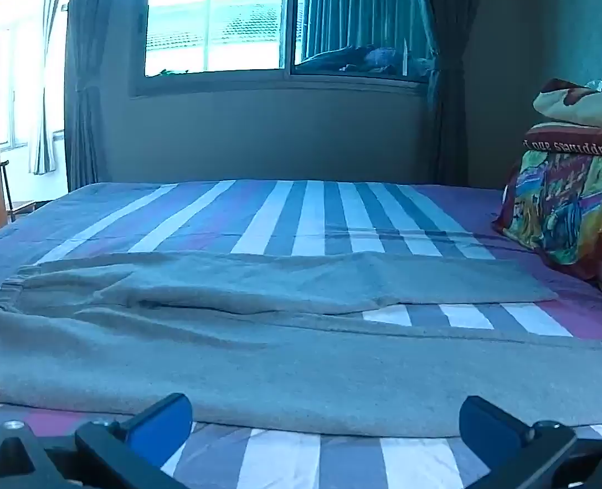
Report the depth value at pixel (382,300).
47.1 cm.
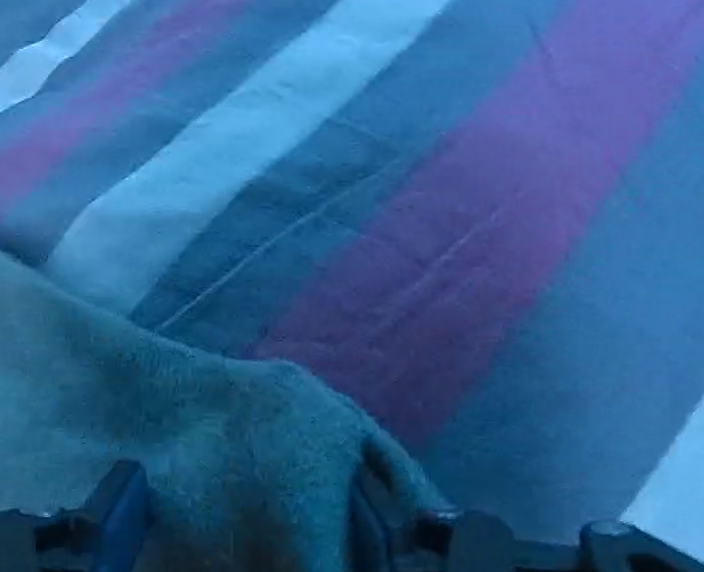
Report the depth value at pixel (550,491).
16.3 cm.
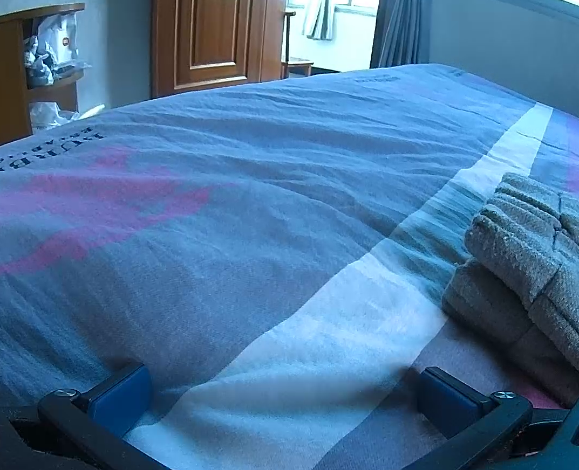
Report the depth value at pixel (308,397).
13.2 cm.
